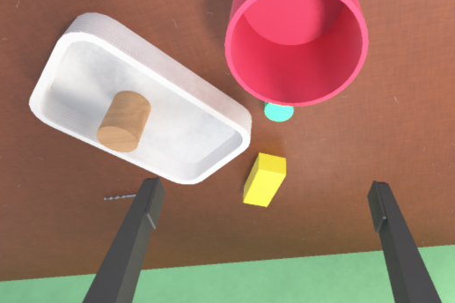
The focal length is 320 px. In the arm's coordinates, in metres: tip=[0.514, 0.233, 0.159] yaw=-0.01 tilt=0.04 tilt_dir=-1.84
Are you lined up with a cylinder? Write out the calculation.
Cylinder: pixel (124, 121)
Going straight down, the gripper lands at: (272, 6)
Offset right in the picture ~ -0.128 m
Offset up in the picture ~ -0.088 m
Picture right, in the arm's axes = (cos(yaw), sin(yaw)) = (cos(-0.01), sin(-0.01)) = (1.000, -0.010)
Picture up, in the arm's axes = (-sin(yaw), cos(yaw)) = (0.010, 1.000)
Move = offset right * picture right + offset up * picture up = -0.128 * (1.000, -0.010) + (-0.088) * (0.010, 1.000) = (-0.129, -0.087) m
New position = tip + move = (0.514, 0.233) + (-0.129, -0.087) = (0.385, 0.146) m
Length of the move = sqrt((-0.129)**2 + (-0.087)**2) = 0.156 m
Lined up (within 0.02 m)? 0.156 >= 0.02, so no
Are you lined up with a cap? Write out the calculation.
Cap: pixel (277, 112)
Going straight down, the gripper lands at: (272, 6)
Offset right in the picture ~ 0.007 m
Offset up in the picture ~ -0.096 m
Picture right, in the arm's axes = (cos(yaw), sin(yaw)) = (cos(-0.01), sin(-0.01)) = (1.000, -0.010)
Picture up, in the arm's axes = (-sin(yaw), cos(yaw)) = (0.010, 1.000)
Move = offset right * picture right + offset up * picture up = 0.007 * (1.000, -0.010) + (-0.096) * (0.010, 1.000) = (0.006, -0.096) m
New position = tip + move = (0.514, 0.233) + (0.006, -0.096) = (0.520, 0.137) m
Length of the move = sqrt(0.006**2 + (-0.096)**2) = 0.096 m
Lined up (within 0.02 m)? 0.096 >= 0.02, so no
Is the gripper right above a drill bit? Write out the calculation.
Drill bit: pixel (121, 196)
Going straight down, the gripper lands at: (272, 6)
Offset right in the picture ~ -0.207 m
Offset up in the picture ~ -0.279 m
Picture right, in the arm's axes = (cos(yaw), sin(yaw)) = (cos(-0.01), sin(-0.01)) = (1.000, -0.010)
Picture up, in the arm's axes = (-sin(yaw), cos(yaw)) = (0.010, 1.000)
Move = offset right * picture right + offset up * picture up = -0.207 * (1.000, -0.010) + (-0.279) * (0.010, 1.000) = (-0.210, -0.277) m
New position = tip + move = (0.514, 0.233) + (-0.210, -0.277) = (0.304, -0.044) m
Length of the move = sqrt((-0.210)**2 + (-0.277)**2) = 0.348 m
Lined up (within 0.02 m)? 0.348 >= 0.02, so no
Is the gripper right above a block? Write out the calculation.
Block: pixel (264, 179)
Going straight down, the gripper lands at: (272, 6)
Offset right in the picture ~ -0.005 m
Offset up in the picture ~ -0.194 m
Picture right, in the arm's axes = (cos(yaw), sin(yaw)) = (cos(-0.01), sin(-0.01)) = (1.000, -0.010)
Picture up, in the arm's axes = (-sin(yaw), cos(yaw)) = (0.010, 1.000)
Move = offset right * picture right + offset up * picture up = -0.005 * (1.000, -0.010) + (-0.194) * (0.010, 1.000) = (-0.007, -0.194) m
New position = tip + move = (0.514, 0.233) + (-0.007, -0.194) = (0.507, 0.039) m
Length of the move = sqrt((-0.007)**2 + (-0.194)**2) = 0.194 m
Lined up (within 0.02 m)? 0.194 >= 0.02, so no
